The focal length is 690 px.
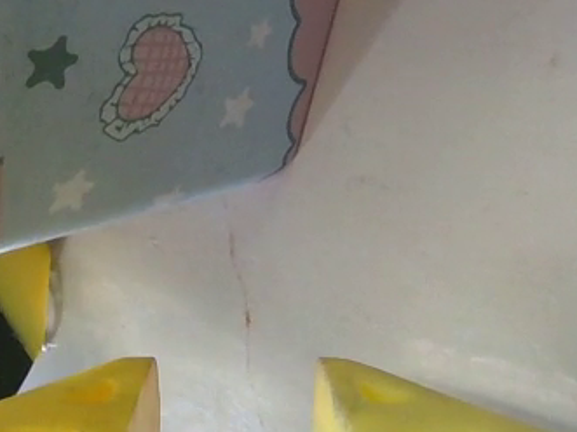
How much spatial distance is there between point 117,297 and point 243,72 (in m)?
0.097

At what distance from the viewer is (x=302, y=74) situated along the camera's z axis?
4.53 inches

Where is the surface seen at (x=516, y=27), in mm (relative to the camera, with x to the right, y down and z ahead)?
(31, -26, 94)

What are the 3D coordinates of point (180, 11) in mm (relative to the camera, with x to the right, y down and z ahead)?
(-14, -27, 88)

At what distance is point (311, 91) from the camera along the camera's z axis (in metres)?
0.119

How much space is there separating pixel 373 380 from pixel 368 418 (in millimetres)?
10

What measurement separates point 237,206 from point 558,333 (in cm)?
6.5

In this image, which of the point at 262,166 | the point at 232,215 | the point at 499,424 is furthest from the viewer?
the point at 232,215

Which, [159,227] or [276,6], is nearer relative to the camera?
[276,6]

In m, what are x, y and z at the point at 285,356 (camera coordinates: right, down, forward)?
(-0.001, 0.028, 0.142)

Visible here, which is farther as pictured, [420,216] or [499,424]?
[420,216]

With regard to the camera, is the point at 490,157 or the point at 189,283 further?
the point at 189,283

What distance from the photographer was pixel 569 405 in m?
0.104

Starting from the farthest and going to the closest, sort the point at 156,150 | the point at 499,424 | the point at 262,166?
1. the point at 262,166
2. the point at 156,150
3. the point at 499,424

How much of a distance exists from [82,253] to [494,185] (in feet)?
0.409

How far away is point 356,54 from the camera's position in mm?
113

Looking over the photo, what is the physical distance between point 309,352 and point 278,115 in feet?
0.160

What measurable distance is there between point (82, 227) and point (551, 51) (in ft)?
0.224

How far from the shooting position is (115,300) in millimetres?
183

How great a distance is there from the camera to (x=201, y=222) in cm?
15.1

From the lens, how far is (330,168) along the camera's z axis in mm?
122

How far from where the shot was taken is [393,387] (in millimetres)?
85

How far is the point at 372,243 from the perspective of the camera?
0.120 metres
